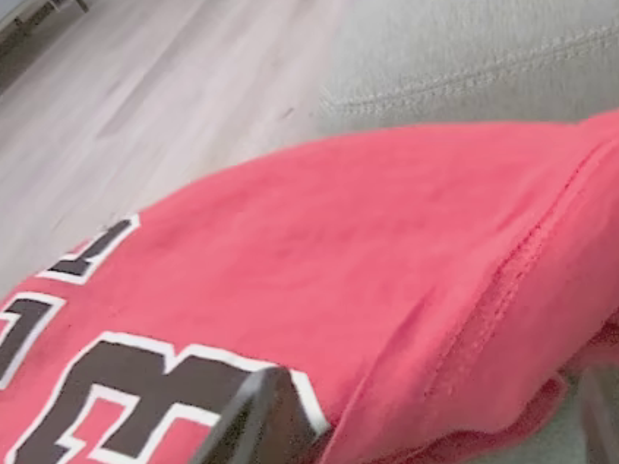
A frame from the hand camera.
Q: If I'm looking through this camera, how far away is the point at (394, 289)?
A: Somewhere near 14.5 cm.
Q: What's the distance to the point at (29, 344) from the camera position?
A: Close to 19.1 cm.
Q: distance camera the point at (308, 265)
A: The point at (308, 265) sits about 16.0 cm away.
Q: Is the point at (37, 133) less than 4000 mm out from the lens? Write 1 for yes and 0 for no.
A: 1
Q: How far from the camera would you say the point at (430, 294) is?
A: Approximately 13.8 cm.
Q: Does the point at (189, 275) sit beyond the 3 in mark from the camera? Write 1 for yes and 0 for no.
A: 1
